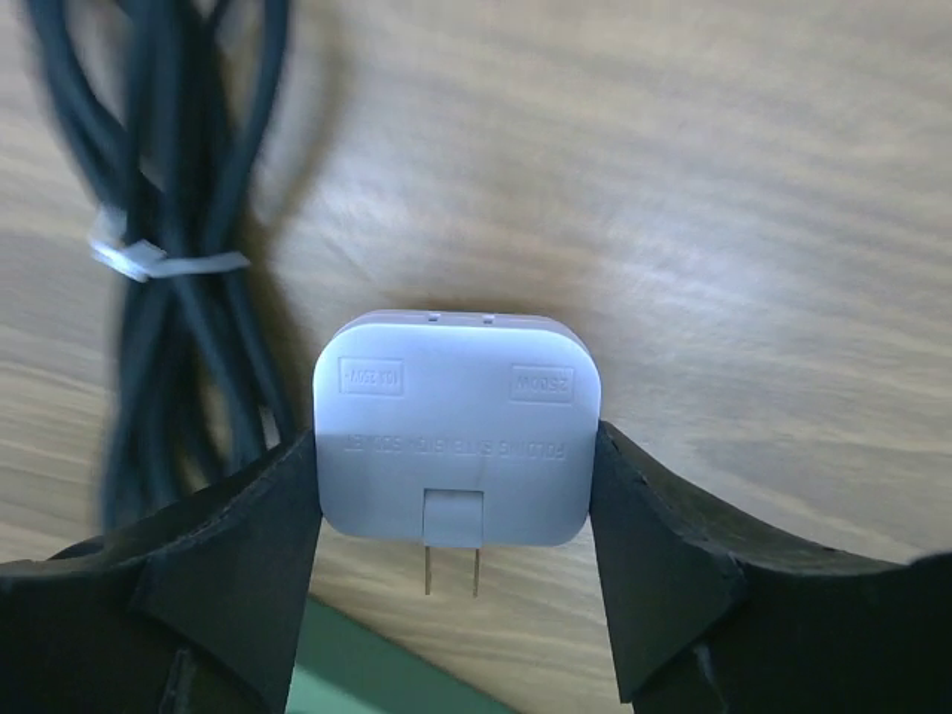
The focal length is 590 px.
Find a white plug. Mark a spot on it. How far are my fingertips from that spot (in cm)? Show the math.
Where the fingertips would meet: at (458, 437), depth ≈ 14.9 cm
White plug: at (457, 417), depth ≈ 13.0 cm
Forward = object depth - fingertip depth = 13.0 - 14.9 = -1.9 cm
Right of the fingertips ≈ 0.0 cm
Down from the fingertips ≈ -0.7 cm
Distance = sqrt(forward^2 + right^2 + down^2) = sqrt((-1.9)^2 + 0.0^2 + (-0.7)^2) = 2.0 cm
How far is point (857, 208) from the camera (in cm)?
16.4
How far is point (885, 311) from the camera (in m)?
0.171
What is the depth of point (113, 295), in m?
0.170
